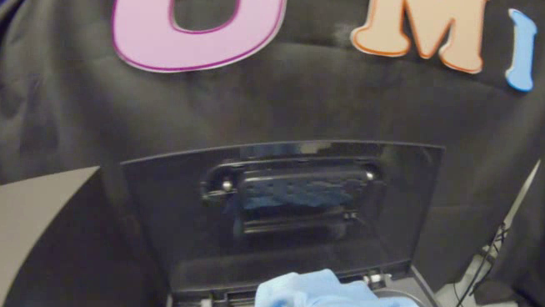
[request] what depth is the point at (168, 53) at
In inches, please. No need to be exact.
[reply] The depth is 14 in.
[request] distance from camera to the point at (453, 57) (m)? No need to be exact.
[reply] The point at (453, 57) sits about 0.40 m away.
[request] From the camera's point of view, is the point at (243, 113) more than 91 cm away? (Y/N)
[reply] N
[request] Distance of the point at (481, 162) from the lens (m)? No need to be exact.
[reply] Roughly 0.48 m from the viewpoint.
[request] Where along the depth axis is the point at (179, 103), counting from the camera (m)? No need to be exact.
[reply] 0.39 m, roughly.
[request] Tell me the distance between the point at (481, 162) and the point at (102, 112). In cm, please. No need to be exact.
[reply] I get 75 cm.
